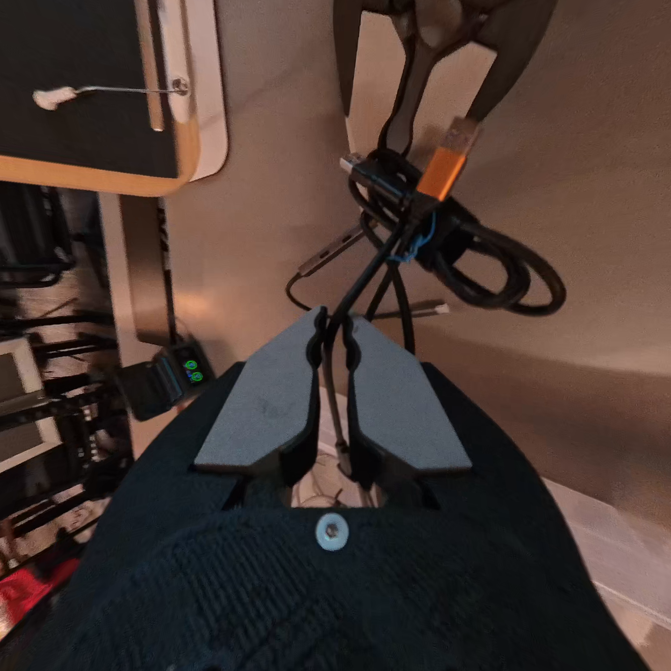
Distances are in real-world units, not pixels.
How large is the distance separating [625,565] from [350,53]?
1.020 feet

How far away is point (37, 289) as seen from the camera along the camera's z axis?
2.505m

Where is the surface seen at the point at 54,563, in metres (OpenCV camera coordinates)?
(-1.640, 1.330, 1.642)

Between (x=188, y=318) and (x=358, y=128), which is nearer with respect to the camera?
(x=358, y=128)

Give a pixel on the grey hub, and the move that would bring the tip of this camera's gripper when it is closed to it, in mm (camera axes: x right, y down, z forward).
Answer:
(330, 250), offset (-4, -51, 68)

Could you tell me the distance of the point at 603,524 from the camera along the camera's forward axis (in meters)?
0.191

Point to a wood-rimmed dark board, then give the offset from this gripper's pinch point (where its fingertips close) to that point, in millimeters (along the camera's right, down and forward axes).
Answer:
(91, 109), offset (-182, -154, 58)

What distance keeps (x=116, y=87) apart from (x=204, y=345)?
0.282 m

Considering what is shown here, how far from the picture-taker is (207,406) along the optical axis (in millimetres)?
79

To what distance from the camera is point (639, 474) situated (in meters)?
0.202

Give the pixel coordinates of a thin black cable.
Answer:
(366, 276)

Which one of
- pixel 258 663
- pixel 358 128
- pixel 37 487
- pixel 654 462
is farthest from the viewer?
pixel 37 487

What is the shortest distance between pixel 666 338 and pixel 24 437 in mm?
894

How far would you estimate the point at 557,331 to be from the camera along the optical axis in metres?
0.211

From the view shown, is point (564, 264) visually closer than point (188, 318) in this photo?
Yes

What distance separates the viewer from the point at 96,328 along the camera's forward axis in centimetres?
212.0

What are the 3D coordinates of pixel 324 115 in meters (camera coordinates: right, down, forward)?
(-0.010, -0.208, 0.266)

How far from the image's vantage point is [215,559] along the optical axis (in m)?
0.047

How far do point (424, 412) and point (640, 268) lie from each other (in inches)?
8.47

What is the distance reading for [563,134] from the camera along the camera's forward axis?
0.624 ft
